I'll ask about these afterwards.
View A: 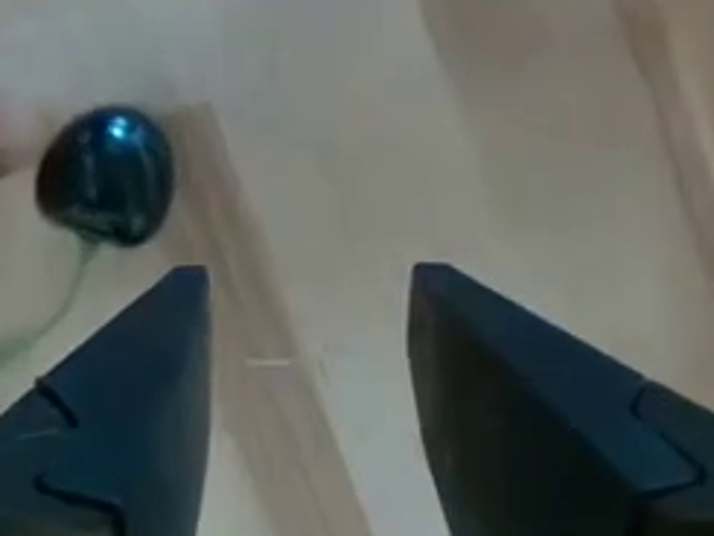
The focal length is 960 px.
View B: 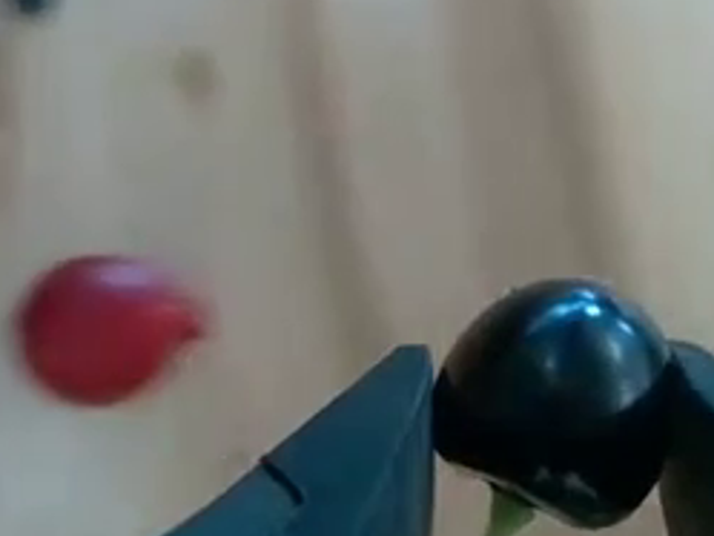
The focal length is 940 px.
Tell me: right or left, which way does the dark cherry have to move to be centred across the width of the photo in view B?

left

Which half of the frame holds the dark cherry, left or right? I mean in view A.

left

